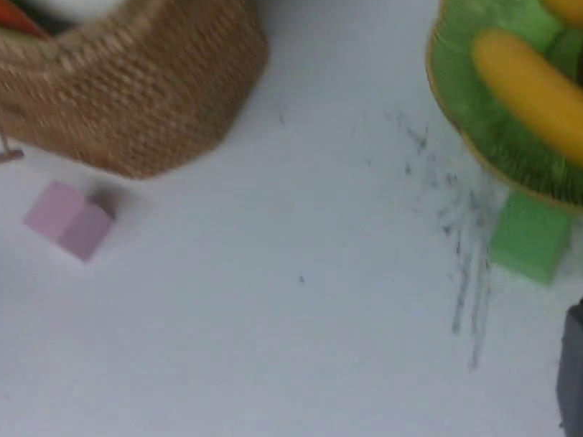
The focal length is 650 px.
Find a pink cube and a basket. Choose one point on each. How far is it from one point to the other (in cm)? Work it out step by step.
Pink cube: pixel (67, 219), depth ≈ 42.5 cm
Basket: pixel (121, 93), depth ≈ 39.2 cm
Offset across the image ≈ 9.0 cm
Depth offset = 42.5 − 39.2 = 3.3 cm
Straight-line distance = √(offset across the image² + depth offset²) = √(9.0² + 3.3²) = 9.6 cm
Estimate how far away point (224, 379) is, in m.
0.388
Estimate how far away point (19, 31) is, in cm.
44.5
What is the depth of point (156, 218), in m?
0.452
